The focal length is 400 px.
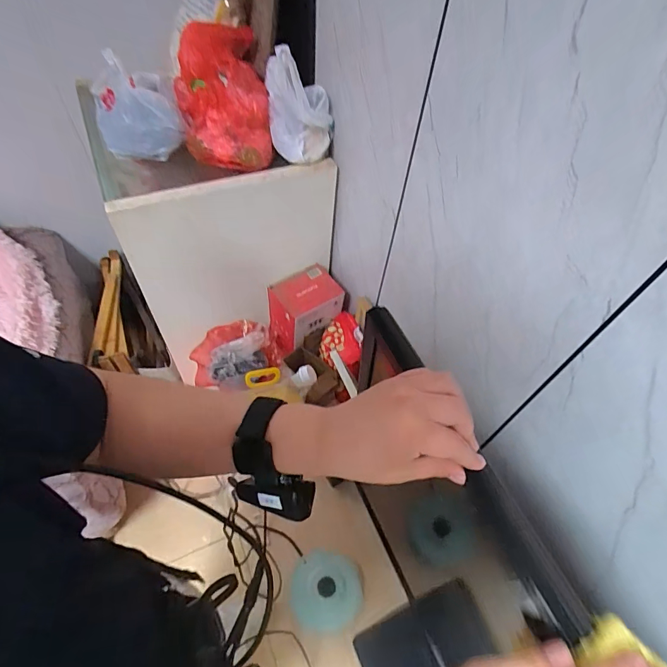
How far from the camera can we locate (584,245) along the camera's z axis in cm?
43.2

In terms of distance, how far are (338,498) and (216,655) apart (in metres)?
0.588

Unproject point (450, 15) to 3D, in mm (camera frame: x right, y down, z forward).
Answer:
(149, -408, 516)

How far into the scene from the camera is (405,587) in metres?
0.908

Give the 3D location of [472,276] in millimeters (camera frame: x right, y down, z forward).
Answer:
(223, -92, 646)

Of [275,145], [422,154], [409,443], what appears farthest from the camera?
[275,145]

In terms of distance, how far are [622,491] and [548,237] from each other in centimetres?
32.2

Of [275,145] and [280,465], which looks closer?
[280,465]

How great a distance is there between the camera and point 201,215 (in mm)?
885

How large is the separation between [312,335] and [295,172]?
1.443ft

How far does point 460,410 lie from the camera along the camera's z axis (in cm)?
31.1

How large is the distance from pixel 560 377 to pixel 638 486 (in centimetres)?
14.5

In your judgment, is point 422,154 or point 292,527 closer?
point 422,154

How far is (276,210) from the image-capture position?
97.0 centimetres

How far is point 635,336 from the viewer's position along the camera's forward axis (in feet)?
1.359

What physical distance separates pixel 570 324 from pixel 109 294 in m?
1.721

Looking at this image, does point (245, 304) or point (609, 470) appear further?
point (245, 304)

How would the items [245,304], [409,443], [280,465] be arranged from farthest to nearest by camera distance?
[245,304], [280,465], [409,443]

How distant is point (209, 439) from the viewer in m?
0.359

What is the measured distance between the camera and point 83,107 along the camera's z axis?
3.464 ft

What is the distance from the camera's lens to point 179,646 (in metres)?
0.407

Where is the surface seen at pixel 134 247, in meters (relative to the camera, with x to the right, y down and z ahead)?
(-0.454, -0.196, 0.917)

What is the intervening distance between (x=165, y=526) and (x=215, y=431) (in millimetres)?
1193
